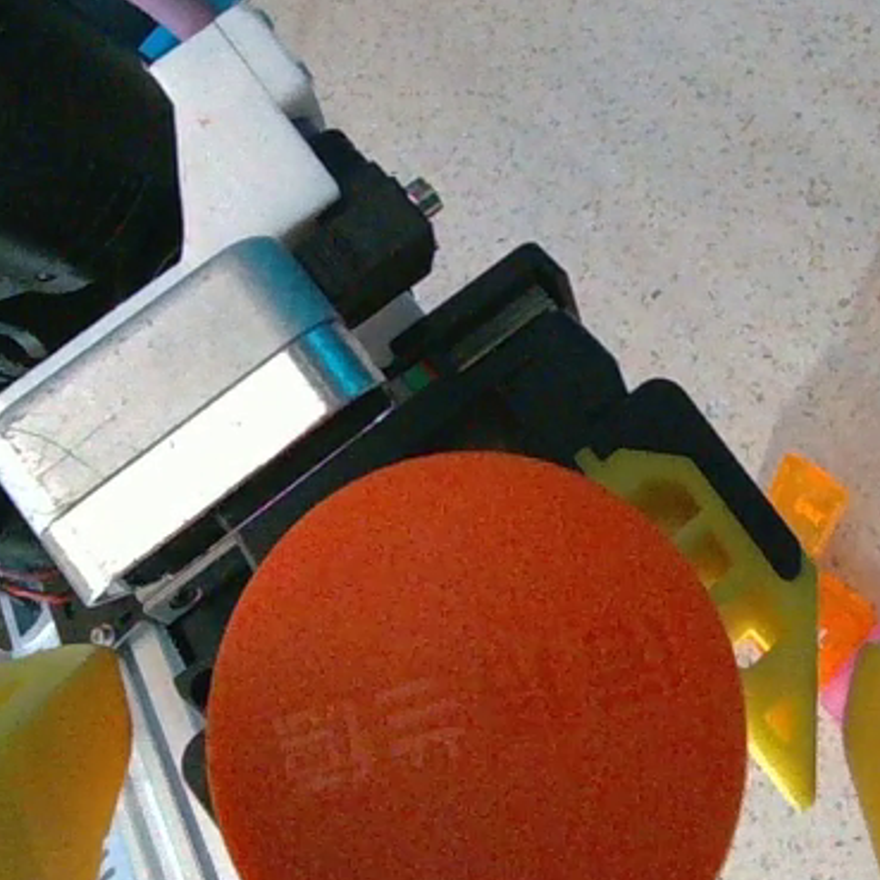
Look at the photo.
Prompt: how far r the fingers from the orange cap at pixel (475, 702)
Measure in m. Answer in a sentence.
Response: The straight-line distance between the gripper tips and the orange cap at pixel (475, 702) is 0.016 m.

